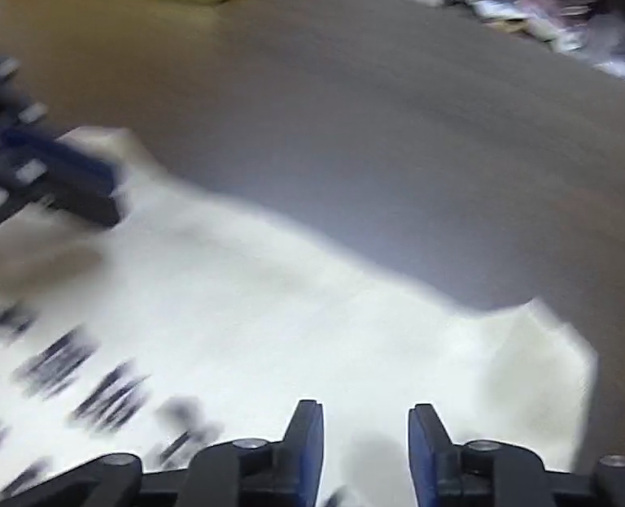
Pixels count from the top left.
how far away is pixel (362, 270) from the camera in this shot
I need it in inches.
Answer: 10.3 in
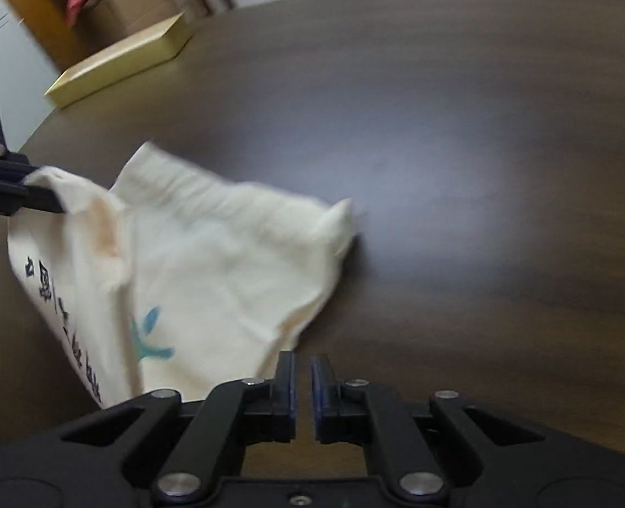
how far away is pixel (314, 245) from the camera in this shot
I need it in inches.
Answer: 9.8 in
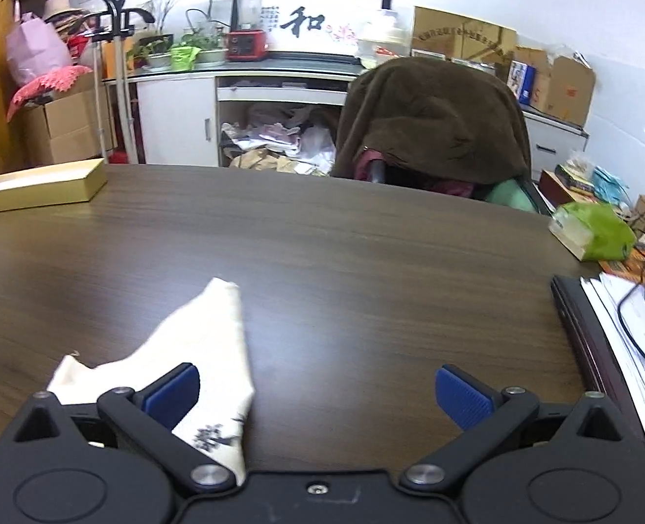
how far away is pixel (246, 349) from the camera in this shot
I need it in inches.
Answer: 11.4 in
